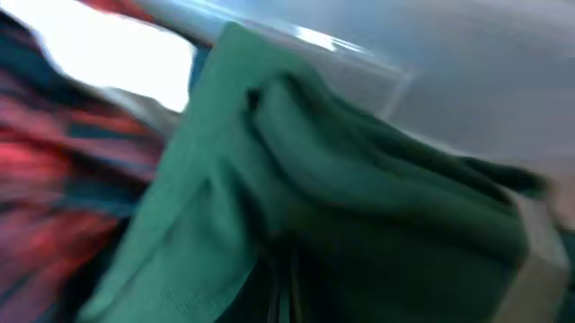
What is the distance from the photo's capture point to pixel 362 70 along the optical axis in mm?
183

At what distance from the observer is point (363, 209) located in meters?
0.115

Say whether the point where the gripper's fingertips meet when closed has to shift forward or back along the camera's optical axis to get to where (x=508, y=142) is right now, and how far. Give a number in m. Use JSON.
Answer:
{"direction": "forward", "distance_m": 0.077}

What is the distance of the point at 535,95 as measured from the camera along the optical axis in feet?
0.554

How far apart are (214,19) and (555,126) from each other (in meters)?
0.221

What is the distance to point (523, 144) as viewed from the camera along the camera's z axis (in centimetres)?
17.1

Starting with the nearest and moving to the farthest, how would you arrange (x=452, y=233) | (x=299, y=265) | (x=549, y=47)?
(x=299, y=265)
(x=452, y=233)
(x=549, y=47)

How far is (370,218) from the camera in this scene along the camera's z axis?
116 mm

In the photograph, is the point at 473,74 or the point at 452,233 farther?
the point at 473,74

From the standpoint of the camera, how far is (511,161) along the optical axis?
171 mm

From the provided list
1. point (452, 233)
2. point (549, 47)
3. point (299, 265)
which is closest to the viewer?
point (299, 265)

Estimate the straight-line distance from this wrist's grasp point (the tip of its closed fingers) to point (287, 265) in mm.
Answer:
17

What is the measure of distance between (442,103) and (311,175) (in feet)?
0.365

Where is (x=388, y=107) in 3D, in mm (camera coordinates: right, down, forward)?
(65, -33, 181)

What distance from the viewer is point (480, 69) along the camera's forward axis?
0.567 ft

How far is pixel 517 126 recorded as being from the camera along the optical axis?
0.561 ft

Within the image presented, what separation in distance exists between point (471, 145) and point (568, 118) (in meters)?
0.054

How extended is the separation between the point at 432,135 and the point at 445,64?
0.044 metres

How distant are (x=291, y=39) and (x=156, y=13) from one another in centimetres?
9.7

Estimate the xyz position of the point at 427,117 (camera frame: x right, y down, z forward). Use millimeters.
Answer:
(87, -26, 178)

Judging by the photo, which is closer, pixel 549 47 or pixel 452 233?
pixel 452 233

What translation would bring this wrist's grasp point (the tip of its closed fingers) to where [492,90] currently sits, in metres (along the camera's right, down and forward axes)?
(0.124, -0.077, 0.077)

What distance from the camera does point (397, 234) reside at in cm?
11.6

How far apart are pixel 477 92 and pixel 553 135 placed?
0.049m

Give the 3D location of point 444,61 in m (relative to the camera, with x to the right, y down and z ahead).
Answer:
(0.097, -0.060, 0.176)

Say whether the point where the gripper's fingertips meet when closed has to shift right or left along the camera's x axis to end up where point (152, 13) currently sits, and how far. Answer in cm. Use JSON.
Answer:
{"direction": "left", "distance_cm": 9.2}
